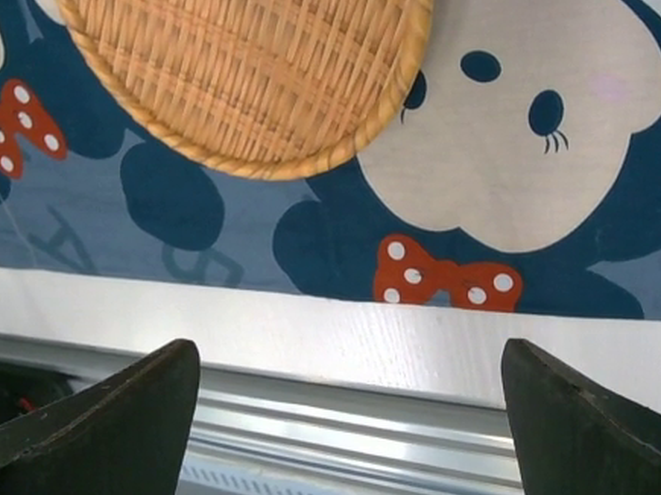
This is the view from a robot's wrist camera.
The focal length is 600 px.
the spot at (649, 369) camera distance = 28.1 cm
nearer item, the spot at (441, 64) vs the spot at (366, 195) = The spot at (441, 64)
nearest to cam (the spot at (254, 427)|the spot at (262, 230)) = The spot at (262, 230)
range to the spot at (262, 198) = 32.4 cm
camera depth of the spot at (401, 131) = 26.7 cm
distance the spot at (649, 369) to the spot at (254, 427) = 28.9 cm
